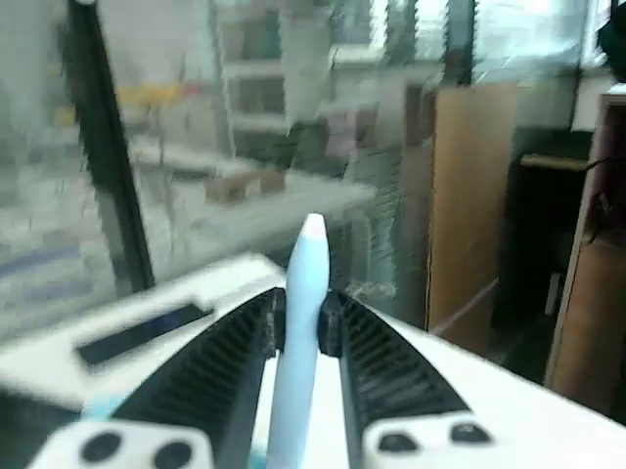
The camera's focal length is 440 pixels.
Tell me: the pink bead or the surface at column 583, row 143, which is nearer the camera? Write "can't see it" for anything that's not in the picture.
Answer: can't see it
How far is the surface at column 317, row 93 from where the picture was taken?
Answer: 82.1 centimeters
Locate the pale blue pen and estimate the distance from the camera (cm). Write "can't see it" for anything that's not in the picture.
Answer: column 306, row 265, 13.2 centimeters
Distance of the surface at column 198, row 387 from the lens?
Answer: 8.9 centimeters
